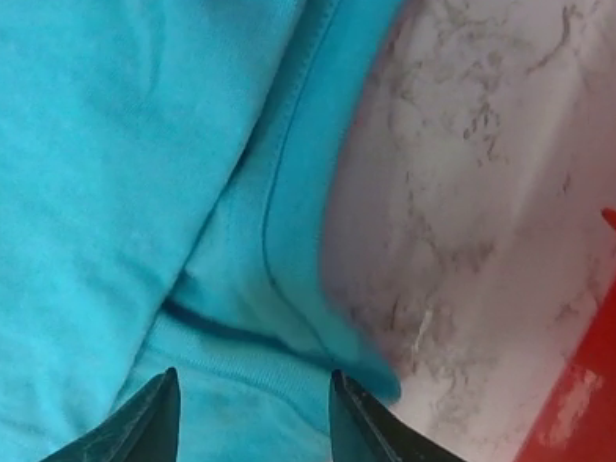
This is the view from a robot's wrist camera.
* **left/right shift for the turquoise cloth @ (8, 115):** left: 5.8 centimeters
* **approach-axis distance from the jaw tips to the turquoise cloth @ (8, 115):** 5.0 centimeters
